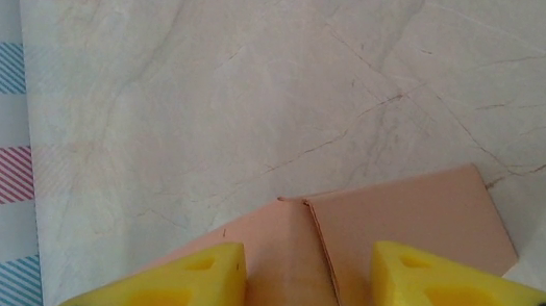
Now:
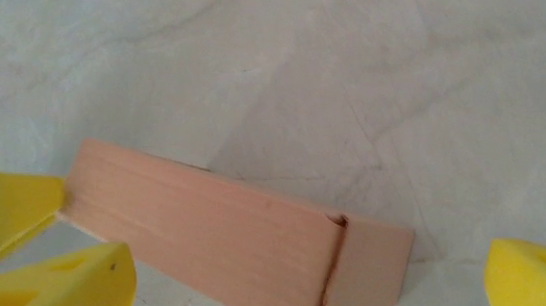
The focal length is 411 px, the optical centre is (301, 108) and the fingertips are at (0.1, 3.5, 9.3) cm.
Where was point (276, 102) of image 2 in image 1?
[271, 74]
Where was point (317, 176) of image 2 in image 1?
[339, 135]
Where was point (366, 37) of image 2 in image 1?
out of view
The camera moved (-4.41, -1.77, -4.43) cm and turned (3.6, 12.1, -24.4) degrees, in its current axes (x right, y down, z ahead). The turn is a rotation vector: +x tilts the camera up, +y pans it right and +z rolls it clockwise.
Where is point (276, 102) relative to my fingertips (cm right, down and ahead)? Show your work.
In image 1: (271, 74)
Lens distortion: small
Without the rotation = (271, 74) rotated by (-3.6, -12.1, 24.4) degrees = (196, 70)
Parallax in x = 196 - 276 = -80 px
Pixels from centre = 196 - 301 = -105 px
Depth = (focal length * move right - pixels from centre * move ahead) / parallax = (411 * (-4.41) - (-105) * (-4.43)) / (-80) = (-1812.51 - 465.15) / (-80) = -2277.66 / (-80) = 28.5 cm
Right of the camera = (x - centre x) * depth / focal length = (276 - 301) * 28.5 / 411 = -1.7 cm
Down from the camera = (y - centre y) * depth / focal length = (102 - 108) * 28.5 / 411 = -0.4 cm
From the fingertips = (right, down, depth) - fingertips = (-1.7, -0.4, 28.5) - (0.1, 3.5, 9.3) = (-1.8, -3.9, 19.2) cm
Between the fingers? no
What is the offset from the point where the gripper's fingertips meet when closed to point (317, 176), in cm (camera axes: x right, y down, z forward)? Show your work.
In image 1: (339, 135)
Lens distortion: small
Without the rotation = (339, 135) rotated by (-3.6, -12.1, 24.4) degrees = (234, 156)
Parallax in x = 234 - 317 = -83 px
Pixels from centre = 234 - 301 = -67 px
Depth = (focal length * move right - pixels from centre * move ahead) / parallax = (411 * (-4.41) - (-67) * (-4.43)) / (-83) = (-1812.51 - 296.81) / (-83) = -2109.32 / (-83) = 25.4 cm
Right of the camera = (x - centre x) * depth / focal length = (317 - 301) * 25.4 / 411 = 1.0 cm
Down from the camera = (y - centre y) * depth / focal length = (176 - 108) * 25.4 / 411 = 4.2 cm
From the fingertips = (right, down, depth) - fingertips = (1.0, 4.2, 25.4) - (0.1, 3.5, 9.3) = (0.9, 0.7, 16.1) cm
Between the fingers? no
